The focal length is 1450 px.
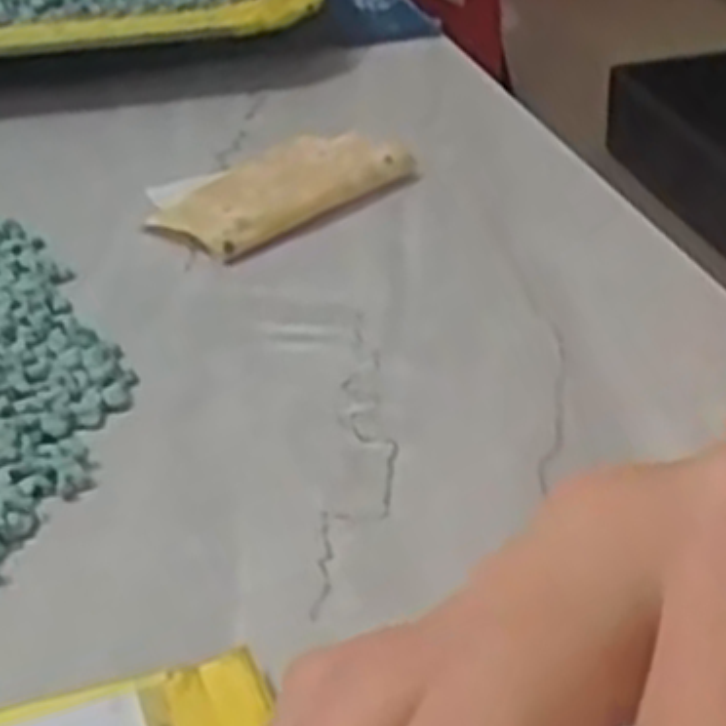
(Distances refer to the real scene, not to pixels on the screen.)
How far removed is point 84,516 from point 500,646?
0.154m

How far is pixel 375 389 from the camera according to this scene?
0.324 metres

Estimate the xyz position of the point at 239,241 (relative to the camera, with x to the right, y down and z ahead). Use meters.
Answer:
(-0.031, -0.031, 0.366)

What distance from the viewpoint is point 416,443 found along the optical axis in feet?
1.011

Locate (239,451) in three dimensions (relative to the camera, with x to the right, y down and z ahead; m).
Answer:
(-0.026, 0.019, 0.304)

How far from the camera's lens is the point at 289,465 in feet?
0.986

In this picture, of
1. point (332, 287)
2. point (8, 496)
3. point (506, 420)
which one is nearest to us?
point (8, 496)

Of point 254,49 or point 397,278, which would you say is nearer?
point 397,278

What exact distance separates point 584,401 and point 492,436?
0.078 feet

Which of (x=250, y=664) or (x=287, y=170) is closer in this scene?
(x=250, y=664)

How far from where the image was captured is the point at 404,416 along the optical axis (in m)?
0.316

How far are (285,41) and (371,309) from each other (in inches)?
5.80

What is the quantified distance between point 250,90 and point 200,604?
0.726ft

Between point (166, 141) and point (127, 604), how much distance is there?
19.3 cm

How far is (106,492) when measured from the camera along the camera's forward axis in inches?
11.53

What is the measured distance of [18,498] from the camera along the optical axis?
0.285 meters

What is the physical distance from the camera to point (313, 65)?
0.467 meters

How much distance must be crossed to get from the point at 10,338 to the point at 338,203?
0.101 meters

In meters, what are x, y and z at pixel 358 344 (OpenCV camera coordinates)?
(-0.001, -0.004, 0.340)

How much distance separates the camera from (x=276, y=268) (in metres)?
0.367

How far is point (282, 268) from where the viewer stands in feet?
1.204

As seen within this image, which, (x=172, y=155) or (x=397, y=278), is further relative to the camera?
(x=172, y=155)

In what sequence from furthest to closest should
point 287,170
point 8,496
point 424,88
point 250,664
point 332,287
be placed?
1. point 424,88
2. point 287,170
3. point 332,287
4. point 8,496
5. point 250,664
